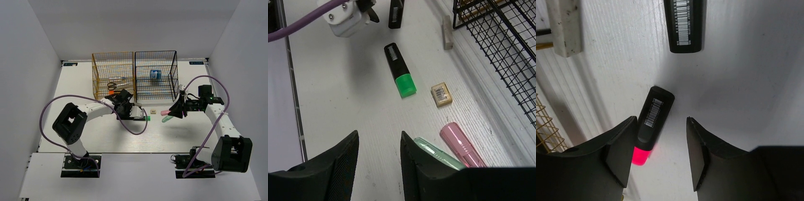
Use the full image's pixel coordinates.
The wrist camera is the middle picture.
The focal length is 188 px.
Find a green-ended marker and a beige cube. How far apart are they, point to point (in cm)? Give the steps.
Green-ended marker: at (399, 68), depth ≈ 31.2 cm
Beige cube: at (441, 94), depth ≈ 28.3 cm
Offset across the image ≈ 7.8 cm
Depth offset = 31.2 − 28.3 = 2.9 cm
Distance = √(offset across the image² + depth offset²) = √(7.8² + 2.9²) = 8.3 cm
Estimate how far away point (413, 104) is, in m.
0.304
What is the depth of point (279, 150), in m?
0.349
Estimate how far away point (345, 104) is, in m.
0.339
